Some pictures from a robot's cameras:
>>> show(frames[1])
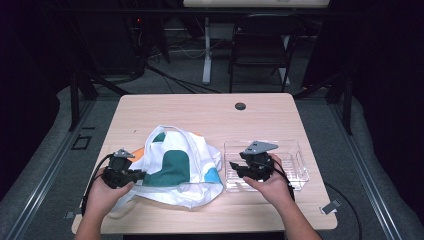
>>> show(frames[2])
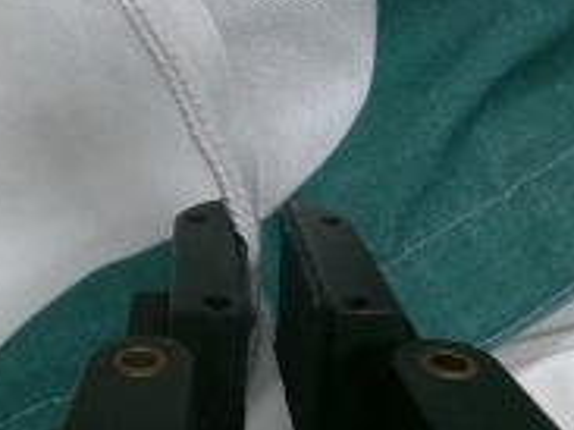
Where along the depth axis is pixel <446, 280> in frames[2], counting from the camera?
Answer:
I'd estimate 13.7 centimetres.
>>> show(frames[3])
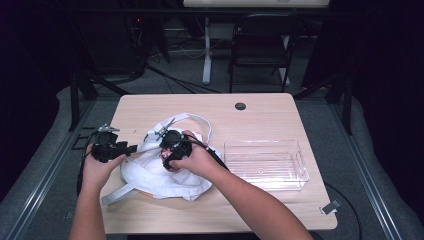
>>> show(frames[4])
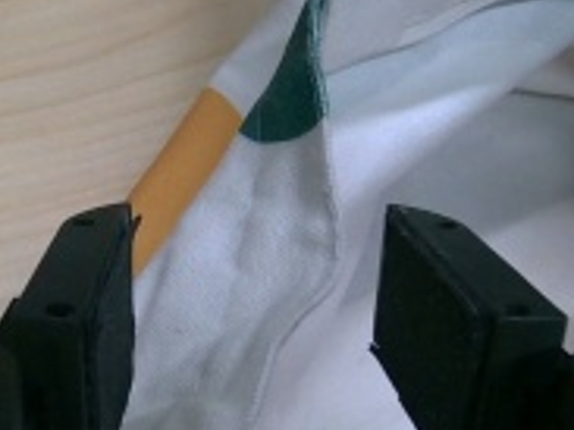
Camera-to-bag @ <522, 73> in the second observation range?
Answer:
That's 15.8 centimetres.
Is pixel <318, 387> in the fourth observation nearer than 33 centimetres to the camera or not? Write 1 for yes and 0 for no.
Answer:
1
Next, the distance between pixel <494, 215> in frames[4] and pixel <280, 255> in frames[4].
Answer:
Best guess: 12.3 centimetres.
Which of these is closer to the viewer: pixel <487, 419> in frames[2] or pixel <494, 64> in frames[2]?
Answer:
Pixel <487, 419> in frames[2] is in front.
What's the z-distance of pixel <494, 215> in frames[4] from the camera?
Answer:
Roughly 24.1 centimetres from the viewpoint.
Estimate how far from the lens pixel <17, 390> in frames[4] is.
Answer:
It's about 6.7 centimetres away.
